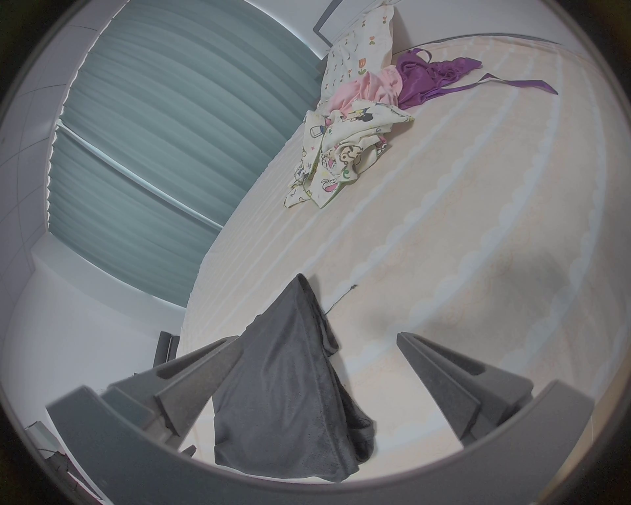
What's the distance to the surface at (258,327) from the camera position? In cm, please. That's 24.0 cm.
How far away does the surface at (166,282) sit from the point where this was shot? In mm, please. Depth: 1769 mm.
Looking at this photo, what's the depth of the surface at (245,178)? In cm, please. Roughly 140.1 cm.
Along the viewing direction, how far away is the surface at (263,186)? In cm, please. I'd say 82.4 cm.
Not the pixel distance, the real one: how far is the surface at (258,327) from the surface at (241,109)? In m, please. About 1.586 m.
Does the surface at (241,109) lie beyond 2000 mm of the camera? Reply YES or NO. NO
